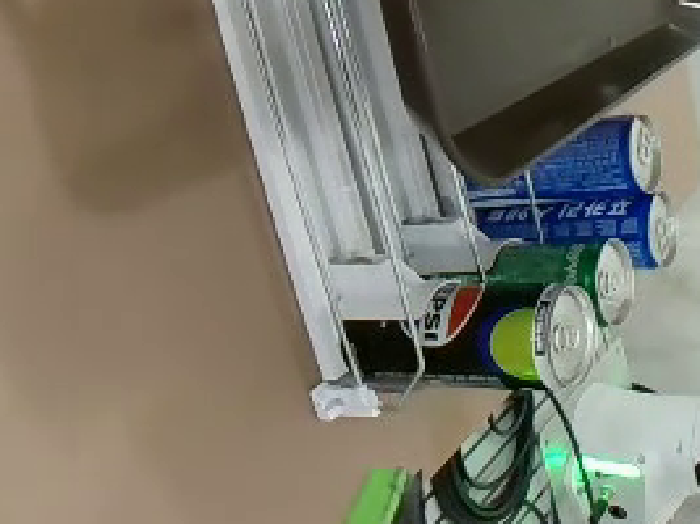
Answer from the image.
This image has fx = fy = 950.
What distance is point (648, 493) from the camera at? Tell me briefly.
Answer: The camera is separated from point (648, 493) by 979 mm.
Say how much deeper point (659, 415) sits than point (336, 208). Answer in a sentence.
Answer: The distance from the camera to point (659, 415) minus the distance to point (336, 208) comes out to 436 mm.
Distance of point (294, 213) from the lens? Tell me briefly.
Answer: The range from the camera to point (294, 213) is 519 mm.
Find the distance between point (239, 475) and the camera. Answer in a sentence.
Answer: From the viewpoint of this photo, point (239, 475) is 494 mm away.
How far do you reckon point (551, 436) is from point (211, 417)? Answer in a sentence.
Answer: In the real scene, point (551, 436) and point (211, 417) are separated by 605 mm, point to point.
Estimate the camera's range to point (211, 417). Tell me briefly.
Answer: The camera is separated from point (211, 417) by 482 mm.
